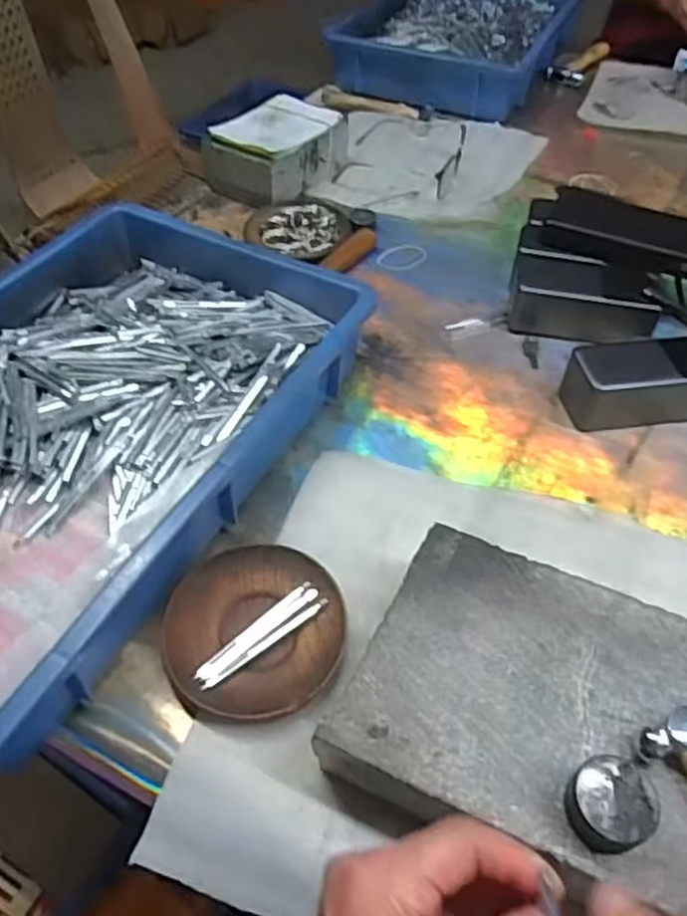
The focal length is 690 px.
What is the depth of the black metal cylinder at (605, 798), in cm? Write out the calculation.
Opposite edges: (610, 754), (610, 854)
Actual size ≈ 4.7 cm
Apparent size = 854 - 754 = 100 px
Depth = focal length · actual size / apparent size = 690 · 4.7 / 100 = 32.4 cm
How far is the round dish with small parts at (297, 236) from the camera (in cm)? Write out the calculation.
Opposite edges: (252, 213), (340, 243)
Actual size ≈ 10.1 cm
Apparent size = √((340 - 252)² + (243 - 213)²) = 93 px
Depth = focal length · actual size / apparent size = 690 · 10.1 / 93 = 74.9 cm
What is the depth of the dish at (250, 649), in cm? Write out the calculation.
Opposite edges: (160, 633), (346, 633)
Actual size ≈ 11.9 cm
Apparent size = 346 - 160 = 186 px
Depth = focal length · actual size / apparent size = 690 · 11.9 / 186 = 44.1 cm
